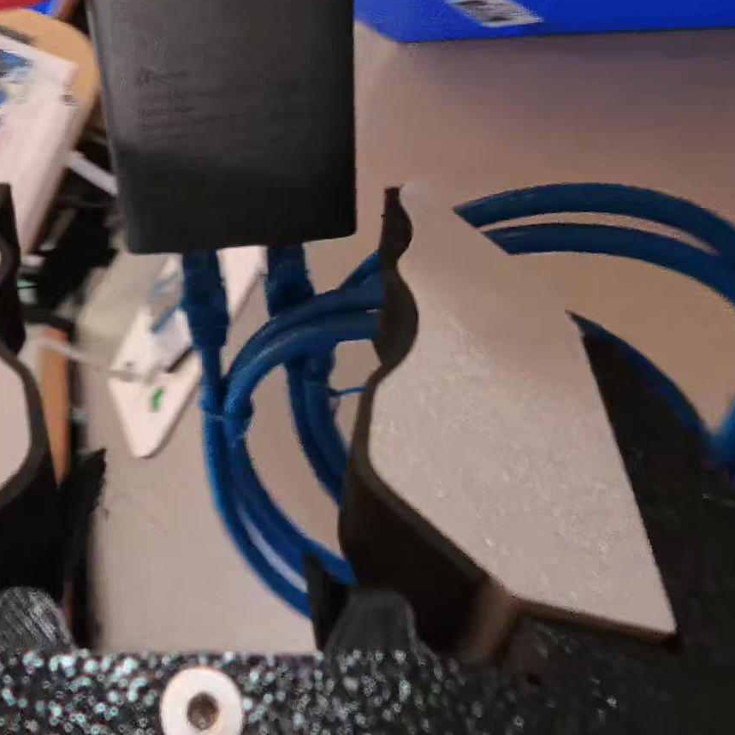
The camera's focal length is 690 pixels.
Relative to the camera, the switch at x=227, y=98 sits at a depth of 11.6 cm.
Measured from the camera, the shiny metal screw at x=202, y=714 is 5.7 cm away.
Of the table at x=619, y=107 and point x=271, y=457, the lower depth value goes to the table at x=619, y=107.
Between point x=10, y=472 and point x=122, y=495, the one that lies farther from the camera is point x=122, y=495.
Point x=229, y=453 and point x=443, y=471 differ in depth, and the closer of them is point x=443, y=471.
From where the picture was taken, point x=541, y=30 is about 35.0 cm away.
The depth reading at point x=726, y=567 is 7.8 cm.
